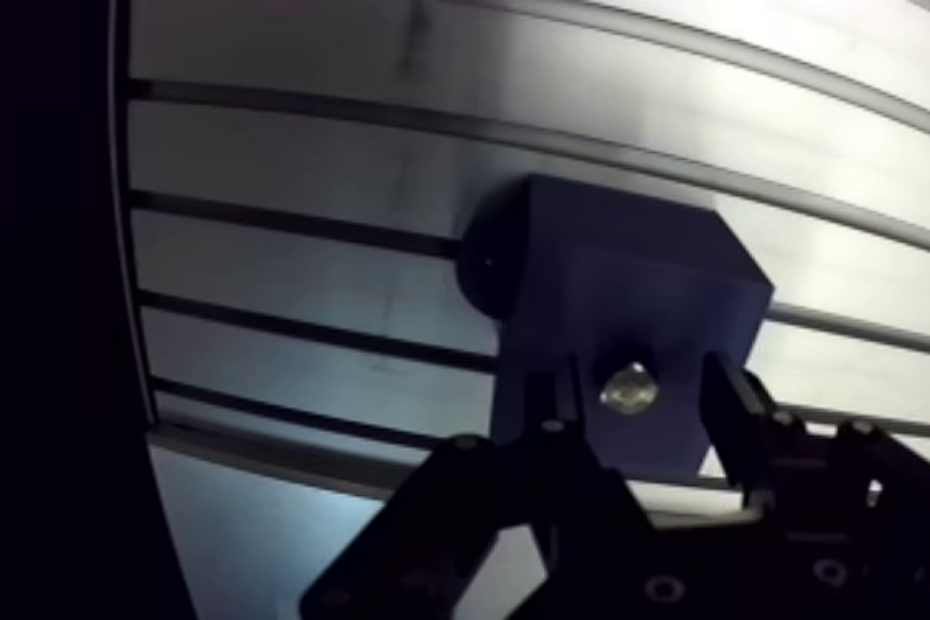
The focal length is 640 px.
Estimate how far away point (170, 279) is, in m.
0.26
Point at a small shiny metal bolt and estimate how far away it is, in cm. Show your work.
Location: (629, 394)
Opposite edges: (612, 408), (647, 373)
Span in the image = sqrt((647 - 612)^2 + (408 - 373)^2) = 49 px
Real span: about 1.5 cm
Depth = focal length * real span / span in the image = 640 * 1.5 / 49 = 19.6 cm
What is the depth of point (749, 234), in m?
0.24
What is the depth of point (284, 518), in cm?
30.8
